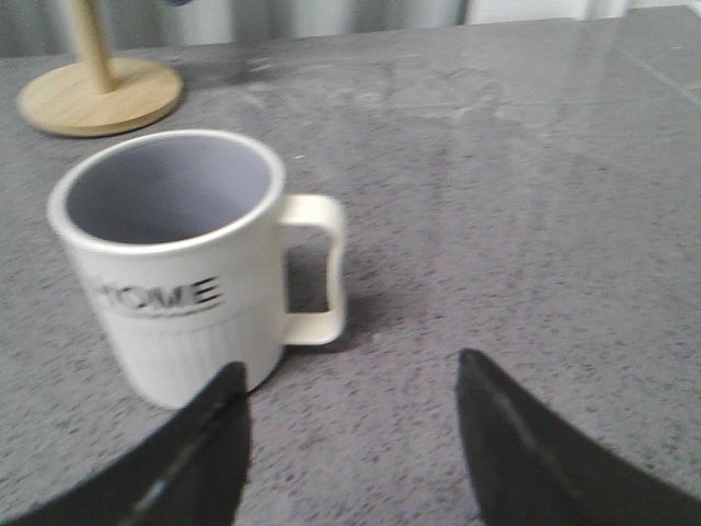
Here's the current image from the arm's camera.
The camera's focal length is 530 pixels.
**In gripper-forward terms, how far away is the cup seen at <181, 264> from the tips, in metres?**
0.055 m

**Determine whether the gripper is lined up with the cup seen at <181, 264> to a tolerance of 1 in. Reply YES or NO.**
NO

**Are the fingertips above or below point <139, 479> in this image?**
above

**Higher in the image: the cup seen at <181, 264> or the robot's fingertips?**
the cup seen at <181, 264>

